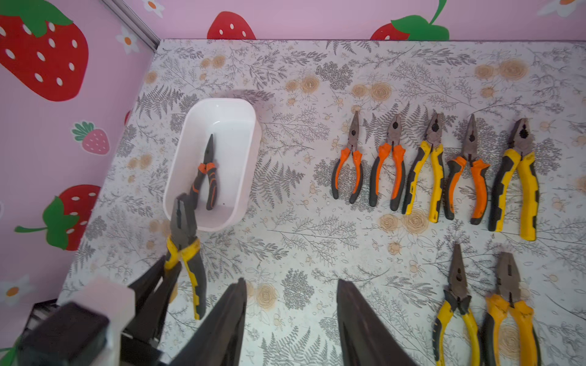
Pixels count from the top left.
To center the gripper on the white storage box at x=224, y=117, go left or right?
Left

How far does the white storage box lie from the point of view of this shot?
48 centimeters

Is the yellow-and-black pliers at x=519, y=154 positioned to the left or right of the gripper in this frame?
Right

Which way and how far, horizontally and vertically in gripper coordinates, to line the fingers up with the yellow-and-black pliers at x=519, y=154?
Right: 35 centimeters; down: 2 centimeters

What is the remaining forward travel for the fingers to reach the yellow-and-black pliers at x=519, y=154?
24 centimeters

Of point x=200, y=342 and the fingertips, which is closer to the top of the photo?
The fingertips

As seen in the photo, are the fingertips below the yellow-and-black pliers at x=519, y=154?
Yes

